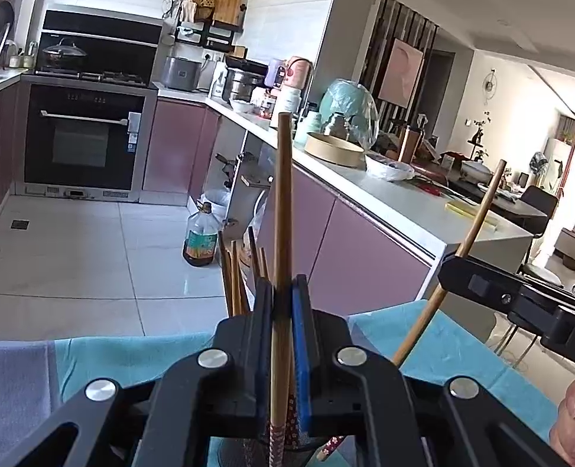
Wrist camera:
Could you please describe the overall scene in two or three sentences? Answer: A black gripper is in the foreground over a table with a blue and greyish covering, where several wooden sticks stand in a dark holder. Behind it is a kitchen with purple cabinets, a light countertop crowded with kitchenware, and a built-in oven. The floor is covered in pale tiles.
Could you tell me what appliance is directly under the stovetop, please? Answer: An oven
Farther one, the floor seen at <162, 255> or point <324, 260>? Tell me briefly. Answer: That would be the floor seen at <162, 255>.
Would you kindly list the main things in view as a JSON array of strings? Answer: ["black gripper", "wooden sticks", "dark holder", "blue table covering", "oven", "stovetop", "pot", "purple cabinets", "countertop", "plastic bottle", "tiled floor"]
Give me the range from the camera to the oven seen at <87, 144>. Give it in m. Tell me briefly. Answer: 1.86 meters.
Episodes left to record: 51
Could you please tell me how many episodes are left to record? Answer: 51 episodes
